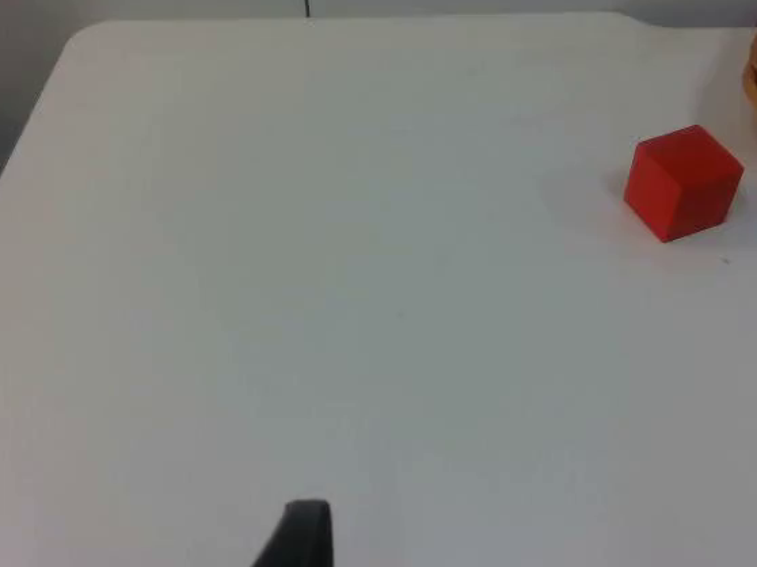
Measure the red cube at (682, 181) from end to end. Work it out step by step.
Real size ≈ 6.6 cm
Edge pixels: (667, 134), (699, 230)
Size in the image = sqrt((699 - 667)^2 + (230 - 134)^2) = 101 px
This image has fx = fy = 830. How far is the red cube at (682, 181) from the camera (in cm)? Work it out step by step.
Depth = focal length * real size / size in the image = 830 * 6.6 / 101 = 54.2 cm
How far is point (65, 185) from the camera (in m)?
0.61
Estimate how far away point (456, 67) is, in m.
0.69
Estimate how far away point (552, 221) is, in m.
0.57
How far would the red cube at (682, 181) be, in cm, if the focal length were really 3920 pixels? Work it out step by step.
Depth = focal length * real size / size in the image = 3920 * 6.6 / 101 = 256.2 cm
